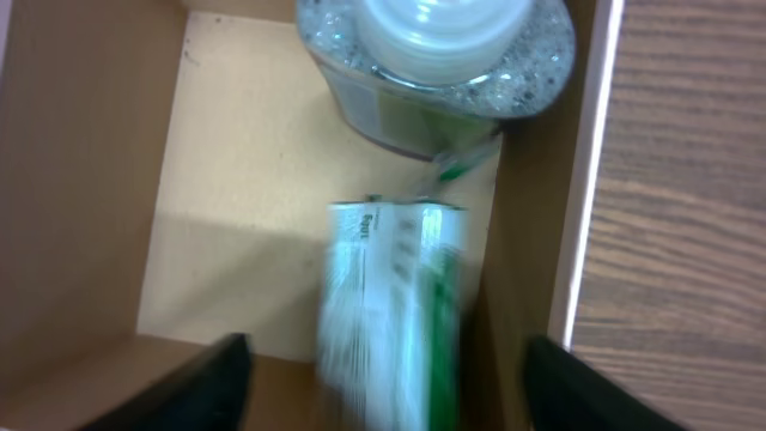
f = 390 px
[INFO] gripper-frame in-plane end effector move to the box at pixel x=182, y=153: 11.0 cm to the left, 1.3 cm up
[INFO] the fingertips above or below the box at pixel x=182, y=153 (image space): below
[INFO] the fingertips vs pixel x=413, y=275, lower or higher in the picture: lower
